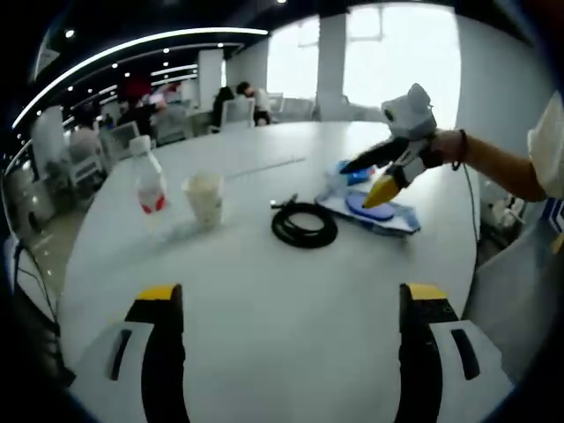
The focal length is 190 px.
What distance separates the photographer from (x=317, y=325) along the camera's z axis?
17.7cm

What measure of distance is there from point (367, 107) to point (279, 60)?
8.031ft

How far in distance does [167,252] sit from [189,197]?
0.322ft

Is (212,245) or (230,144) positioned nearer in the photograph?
(212,245)

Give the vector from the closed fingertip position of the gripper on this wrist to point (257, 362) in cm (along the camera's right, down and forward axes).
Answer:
(-2.9, 10.7, 1.4)

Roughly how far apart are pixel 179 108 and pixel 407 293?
3054 mm

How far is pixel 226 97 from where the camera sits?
6.397 feet

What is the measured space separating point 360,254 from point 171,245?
0.308 metres

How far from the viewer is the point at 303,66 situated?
9.124 feet

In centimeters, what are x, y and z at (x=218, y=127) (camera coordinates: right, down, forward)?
(-85.4, -96.9, 201.0)

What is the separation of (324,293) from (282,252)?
88 millimetres

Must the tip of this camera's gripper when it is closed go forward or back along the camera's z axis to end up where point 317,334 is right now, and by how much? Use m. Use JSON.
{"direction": "forward", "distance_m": 0.044}

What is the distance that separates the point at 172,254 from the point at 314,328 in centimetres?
23.4

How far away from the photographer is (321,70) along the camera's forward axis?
246.9 centimetres

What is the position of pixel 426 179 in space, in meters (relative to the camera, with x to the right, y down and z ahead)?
(0.489, -0.100, 0.534)

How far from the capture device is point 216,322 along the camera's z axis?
172 mm

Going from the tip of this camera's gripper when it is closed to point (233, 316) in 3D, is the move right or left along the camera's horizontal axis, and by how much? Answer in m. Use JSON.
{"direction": "left", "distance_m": 0.061}

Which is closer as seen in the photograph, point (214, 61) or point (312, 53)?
point (312, 53)

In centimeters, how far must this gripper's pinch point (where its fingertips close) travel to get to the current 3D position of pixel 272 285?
11.1

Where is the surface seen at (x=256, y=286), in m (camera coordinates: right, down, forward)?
(-0.042, 0.101, 0.219)

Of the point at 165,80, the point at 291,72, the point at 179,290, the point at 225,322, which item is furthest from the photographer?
the point at 165,80

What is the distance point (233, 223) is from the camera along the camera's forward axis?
12.63 inches

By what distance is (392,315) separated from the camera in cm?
17.8

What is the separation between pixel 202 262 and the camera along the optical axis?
0.244 m

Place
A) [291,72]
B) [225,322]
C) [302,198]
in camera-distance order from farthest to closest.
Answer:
[291,72]
[302,198]
[225,322]

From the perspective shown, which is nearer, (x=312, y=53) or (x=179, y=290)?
(x=179, y=290)

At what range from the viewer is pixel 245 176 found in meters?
0.476
